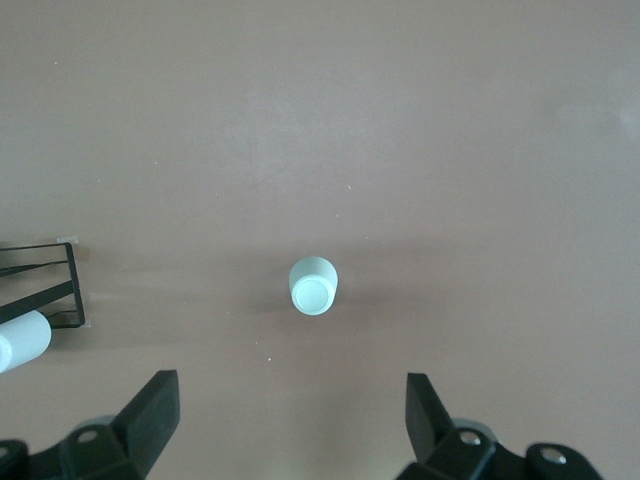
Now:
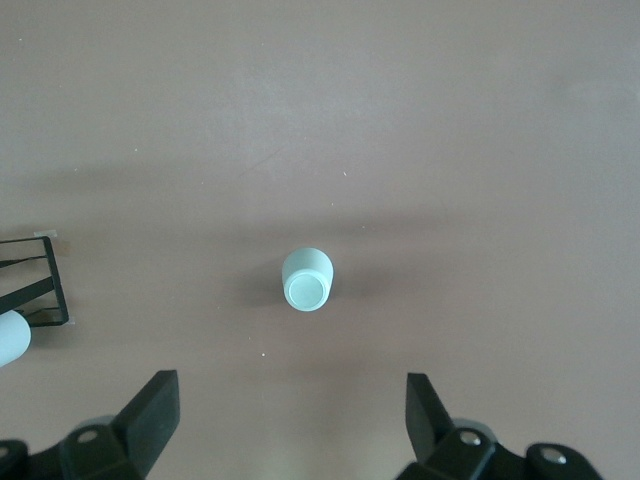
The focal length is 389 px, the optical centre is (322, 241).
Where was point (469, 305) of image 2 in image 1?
[467, 314]
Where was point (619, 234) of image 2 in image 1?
[609, 247]
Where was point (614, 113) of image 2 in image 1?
[600, 134]
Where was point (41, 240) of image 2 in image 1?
[63, 246]
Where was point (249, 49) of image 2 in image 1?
[263, 72]
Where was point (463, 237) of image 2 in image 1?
[461, 248]
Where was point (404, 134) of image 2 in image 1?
[405, 151]
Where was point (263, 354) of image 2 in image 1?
[269, 359]
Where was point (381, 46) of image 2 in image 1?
[384, 71]
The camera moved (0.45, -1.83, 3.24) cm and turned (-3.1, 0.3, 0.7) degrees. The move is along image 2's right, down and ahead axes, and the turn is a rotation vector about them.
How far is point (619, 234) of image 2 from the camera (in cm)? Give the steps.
In image 1: (609, 247)
Lens distortion: small
With the camera's turn undone = (609, 247) rotated by (3.1, -0.3, -0.7) degrees = (606, 222)
Shift in x = 606 - 619 = -13 px
Pixels from centre = 606 - 322 = 284 px
Depth = (focal length * move right - pixels from centre * move ahead) / shift = (389 * 0.45 - 284 * 3.24) / (-13) = (175.05 - 920.16) / (-13) = -745.11 / (-13) = 57.3 cm
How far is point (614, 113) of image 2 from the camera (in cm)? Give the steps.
In image 1: (600, 134)
Lens distortion: small
With the camera's turn undone = (600, 134) rotated by (3.1, -0.3, -0.7) degrees = (600, 108)
Shift in x = 600 - 614 = -14 px
Pixels from centre = 600 - 322 = 278 px
Depth = (focal length * move right - pixels from centre * move ahead) / shift = (389 * 0.45 - 278 * 3.24) / (-14) = (175.05 - 900.72) / (-14) = -725.67 / (-14) = 51.8 cm
